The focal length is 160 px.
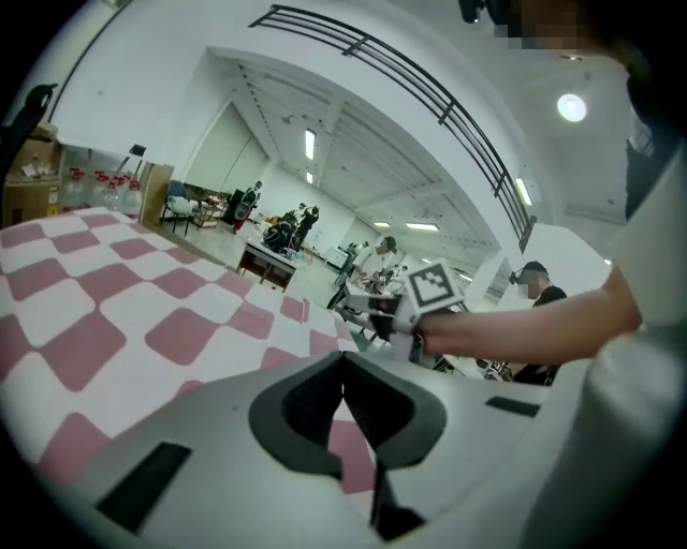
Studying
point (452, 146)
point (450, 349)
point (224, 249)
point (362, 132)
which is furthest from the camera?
point (224, 249)

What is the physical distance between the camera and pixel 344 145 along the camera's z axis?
2.695m

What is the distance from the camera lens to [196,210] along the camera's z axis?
248.4 cm

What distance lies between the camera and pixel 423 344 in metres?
0.204

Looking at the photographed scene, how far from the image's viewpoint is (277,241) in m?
1.646

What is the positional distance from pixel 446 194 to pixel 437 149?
1142mm

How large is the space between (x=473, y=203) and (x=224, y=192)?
5736 millimetres

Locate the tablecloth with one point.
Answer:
[129, 312]

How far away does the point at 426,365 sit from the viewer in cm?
20.1

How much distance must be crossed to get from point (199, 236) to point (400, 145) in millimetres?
3820

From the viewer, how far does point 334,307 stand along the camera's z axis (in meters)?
2.279

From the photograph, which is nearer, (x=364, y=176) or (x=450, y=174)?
(x=450, y=174)

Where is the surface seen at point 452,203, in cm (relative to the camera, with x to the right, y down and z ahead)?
(202.0, -129.1, 247.9)

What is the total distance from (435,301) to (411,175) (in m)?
3.139

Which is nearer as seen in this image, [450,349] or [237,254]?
[450,349]

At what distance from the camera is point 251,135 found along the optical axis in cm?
323.9

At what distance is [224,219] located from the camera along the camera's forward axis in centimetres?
415.5

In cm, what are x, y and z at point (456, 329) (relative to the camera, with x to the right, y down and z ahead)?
(14.5, 7.1, 17.3)
